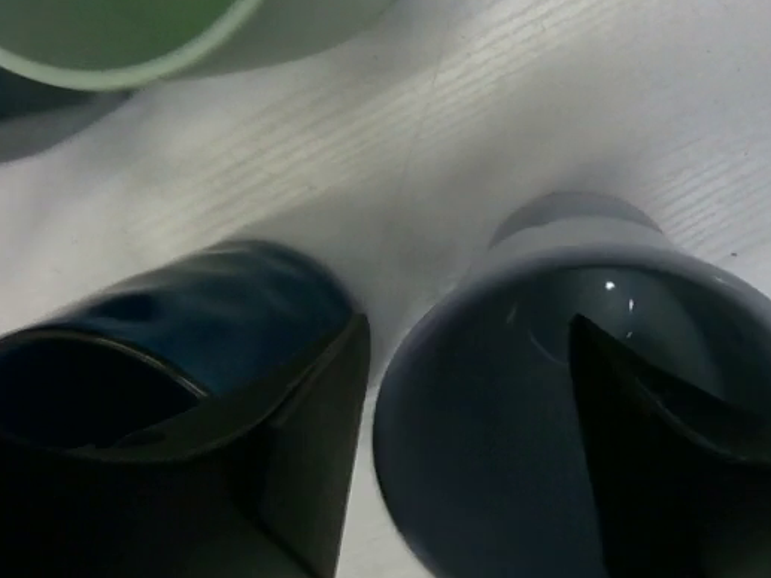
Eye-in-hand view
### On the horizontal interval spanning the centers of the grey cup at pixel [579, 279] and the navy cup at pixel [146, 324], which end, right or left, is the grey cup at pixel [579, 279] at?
right

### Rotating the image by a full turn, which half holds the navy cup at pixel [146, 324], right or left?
left

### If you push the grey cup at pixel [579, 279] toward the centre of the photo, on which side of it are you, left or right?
right

